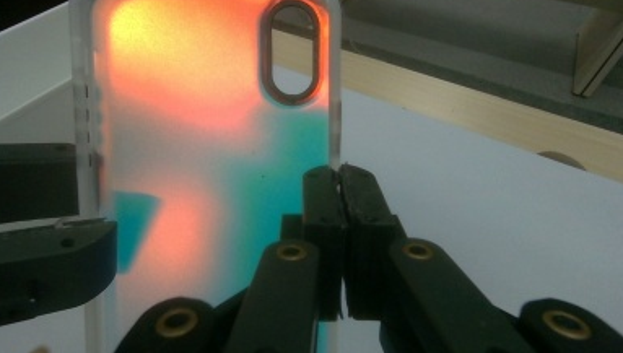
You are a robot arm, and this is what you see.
**Question:** Estimate how far from the lens the spot at (415, 61) is. (Unit: millimetres) A rough figure will do.
**Answer:** 1633mm

**Question:** From the camera's point of view, which is nearer: the spot at (174, 34) or the spot at (422, 186)?
**Answer:** the spot at (174, 34)

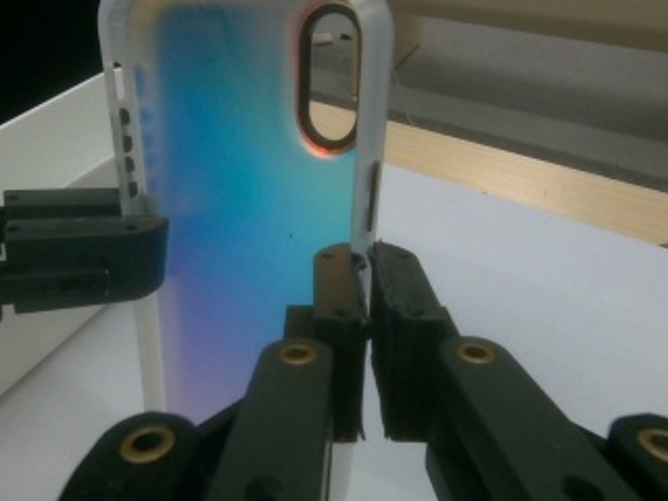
**Question:** Estimate how far from the lens the spot at (454, 113) is. (Unit: millimetres) A rough figure will do.
**Answer:** 1775mm

**Question:** From the camera's point of view, which is nearer: the spot at (506, 69) or the spot at (320, 241)?
**Answer:** the spot at (320, 241)

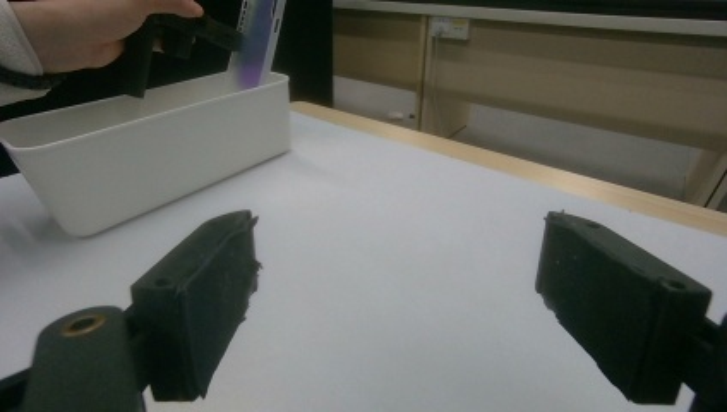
**Question:** Estimate how far from the lens the spot at (273, 263) is. (Unit: millimetres) A rough figure will do.
**Answer:** 313mm

**Question:** From the camera's point of view, which is nearer: the spot at (636, 229) or the spot at (667, 100)?
**Answer:** the spot at (636, 229)

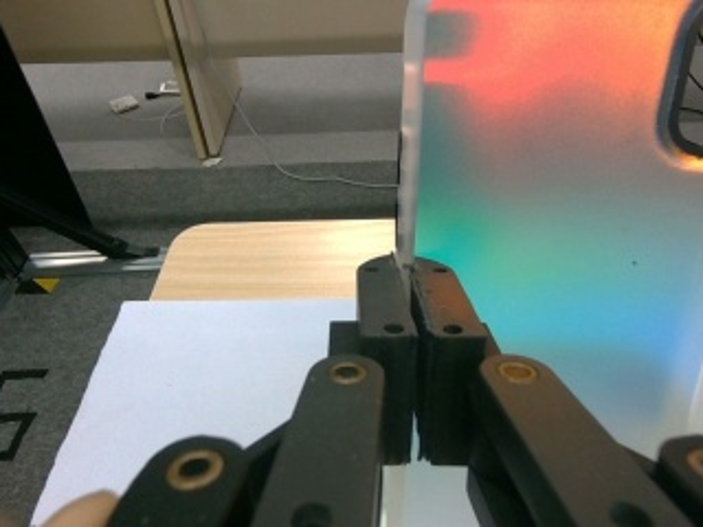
**Question:** Estimate how far from the lens the spot at (392, 119) is. (Unit: millimetres) A rough figure will do.
**Answer:** 1865mm

**Question:** From the camera's point of view, which is nearer: the spot at (99, 148) or the spot at (69, 402)?
**Answer:** the spot at (69, 402)

